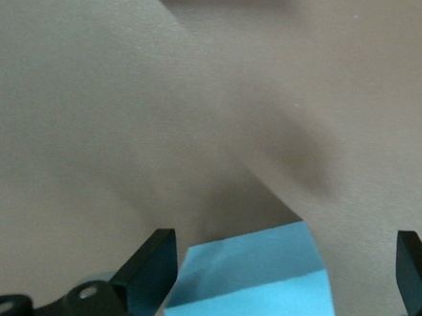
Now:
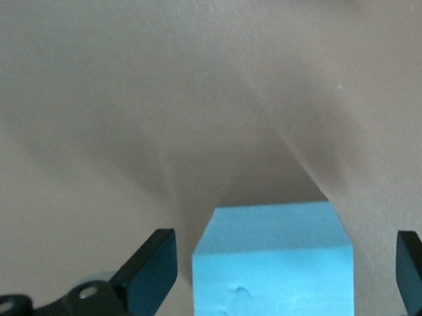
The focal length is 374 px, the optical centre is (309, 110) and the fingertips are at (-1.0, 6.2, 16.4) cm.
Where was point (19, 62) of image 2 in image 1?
out of view
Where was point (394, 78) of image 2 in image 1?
[349, 88]
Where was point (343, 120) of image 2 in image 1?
[305, 137]
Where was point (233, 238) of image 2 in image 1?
[206, 280]
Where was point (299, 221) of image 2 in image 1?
[273, 249]
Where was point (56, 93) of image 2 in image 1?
out of view
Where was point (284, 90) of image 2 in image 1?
[240, 117]
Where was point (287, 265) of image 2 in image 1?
[264, 299]
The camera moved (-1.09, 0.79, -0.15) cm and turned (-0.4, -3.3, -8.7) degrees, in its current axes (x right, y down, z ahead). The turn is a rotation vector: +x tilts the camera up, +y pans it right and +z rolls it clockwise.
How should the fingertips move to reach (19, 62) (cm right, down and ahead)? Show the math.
Match in image 1: out of view, so can't triangulate
Depth ≈ 18.1 cm
Right of the camera ≈ -14.2 cm
Down from the camera ≈ -2.4 cm
From the fingertips = (right, down, depth) - fingertips = (-14.2, -2.4, 18.1) - (-1.0, 6.2, 16.4) = (-13.2, -8.6, 1.7) cm
Between the fingers? no
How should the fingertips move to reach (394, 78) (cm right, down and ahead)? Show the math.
Match in image 1: (349, 88)
Lens distortion: small
Without the rotation = (349, 88) rotated by (0.4, 3.3, 8.7) degrees = (374, 93)
Shift in x = 374 - 394 = -20 px
Pixels from centre = 374 - 309 = 65 px
Depth = (focal length * move right - pixels from centre * move ahead) / shift = (374 * (-1.09) - 65 * (-0.15)) / (-20) = (-407.66 - (-9.75)) / (-20) = -397.91 / (-20) = 19.9 cm
Right of the camera = (x - centre x) * depth / focal length = (394 - 309) * 19.9 / 374 = 4.5 cm
Down from the camera = (y - centre y) * depth / focal length = (78 - 110) * 19.9 / 374 = -1.7 cm
From the fingertips = (right, down, depth) - fingertips = (4.5, -1.7, 19.9) - (-1.0, 6.2, 16.4) = (5.5, -7.9, 3.5) cm
Between the fingers? no
